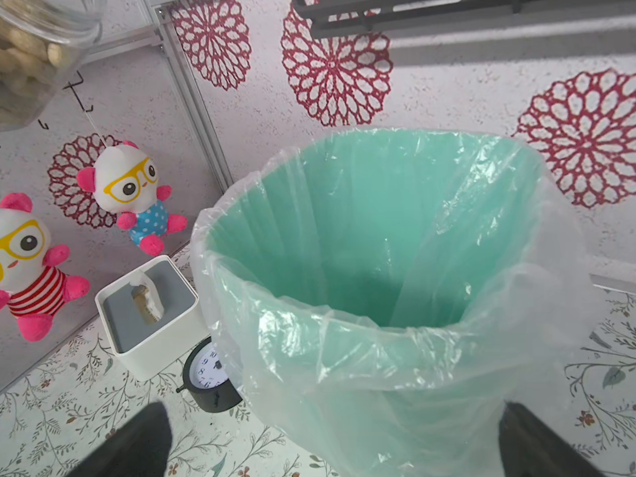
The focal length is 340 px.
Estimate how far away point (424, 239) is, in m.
0.34
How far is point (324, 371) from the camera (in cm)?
15.2
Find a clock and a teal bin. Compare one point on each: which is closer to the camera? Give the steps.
Clock: pixel (206, 382), depth ~ 43.0 cm
Teal bin: pixel (395, 285), depth ~ 38.6 cm
Compare the depths: 38.6 < 43.0
Answer: teal bin
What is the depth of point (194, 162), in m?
0.82
